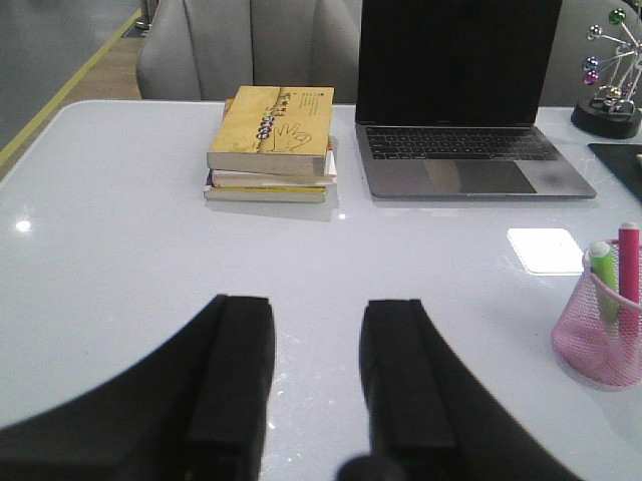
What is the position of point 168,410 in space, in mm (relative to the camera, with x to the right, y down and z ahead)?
(-22, 27, 70)

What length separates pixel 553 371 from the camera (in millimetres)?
438

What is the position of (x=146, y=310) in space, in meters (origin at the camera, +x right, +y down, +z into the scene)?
(-0.167, 0.088, 0.472)

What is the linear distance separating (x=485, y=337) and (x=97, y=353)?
1.146 ft

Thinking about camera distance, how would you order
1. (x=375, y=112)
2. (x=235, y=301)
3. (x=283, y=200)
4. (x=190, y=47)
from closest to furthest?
1. (x=235, y=301)
2. (x=283, y=200)
3. (x=375, y=112)
4. (x=190, y=47)

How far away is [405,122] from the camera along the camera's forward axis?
0.800 m

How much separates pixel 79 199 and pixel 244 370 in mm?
595

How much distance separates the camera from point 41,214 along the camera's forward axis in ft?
1.905

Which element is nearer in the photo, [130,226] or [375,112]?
[130,226]

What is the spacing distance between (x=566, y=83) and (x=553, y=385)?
2.696ft

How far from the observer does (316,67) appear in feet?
3.550

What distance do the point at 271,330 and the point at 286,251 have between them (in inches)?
17.60

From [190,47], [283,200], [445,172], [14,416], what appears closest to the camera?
[14,416]

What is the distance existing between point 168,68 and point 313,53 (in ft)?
1.014

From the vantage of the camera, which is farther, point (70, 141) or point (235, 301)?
point (70, 141)

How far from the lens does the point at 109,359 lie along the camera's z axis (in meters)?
0.425

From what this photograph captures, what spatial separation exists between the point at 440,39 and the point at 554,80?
0.452 m

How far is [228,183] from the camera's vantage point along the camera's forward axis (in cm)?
61.2

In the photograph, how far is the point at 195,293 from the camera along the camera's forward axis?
492 millimetres

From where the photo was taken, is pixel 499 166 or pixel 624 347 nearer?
pixel 624 347

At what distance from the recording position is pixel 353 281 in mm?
516

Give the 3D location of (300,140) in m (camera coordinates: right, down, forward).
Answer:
(-0.027, -0.097, 0.618)

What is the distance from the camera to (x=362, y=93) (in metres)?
0.773
